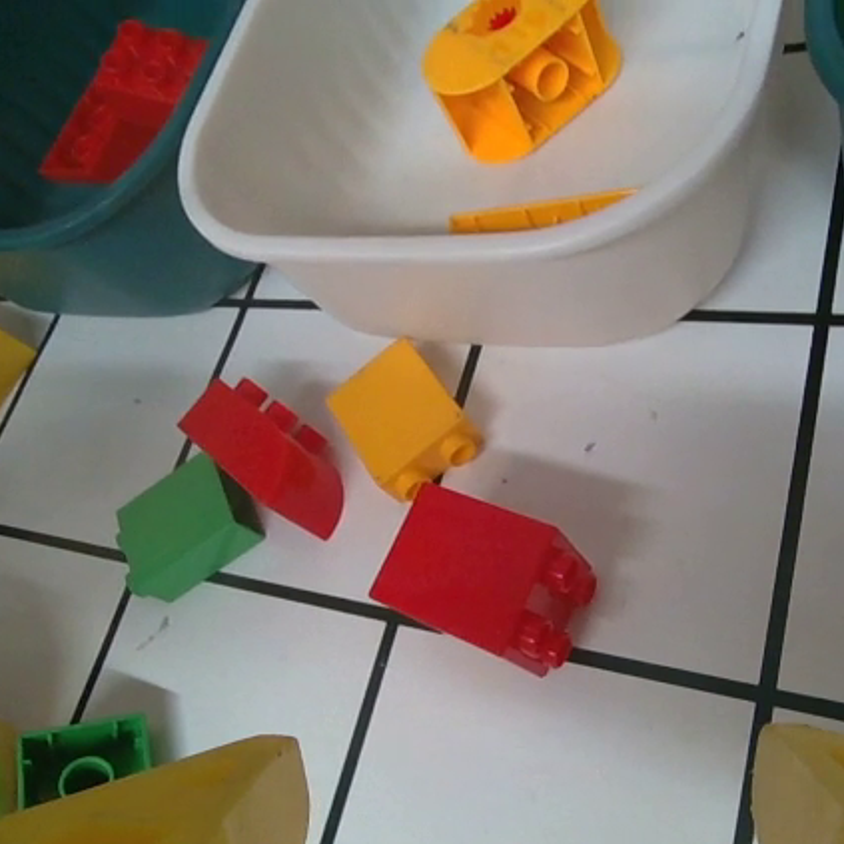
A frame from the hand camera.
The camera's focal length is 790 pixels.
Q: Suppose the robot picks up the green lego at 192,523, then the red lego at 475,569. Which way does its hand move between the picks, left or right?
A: right
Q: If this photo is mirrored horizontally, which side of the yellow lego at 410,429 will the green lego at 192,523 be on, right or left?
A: right
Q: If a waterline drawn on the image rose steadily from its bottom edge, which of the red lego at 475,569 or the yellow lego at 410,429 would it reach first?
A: the red lego
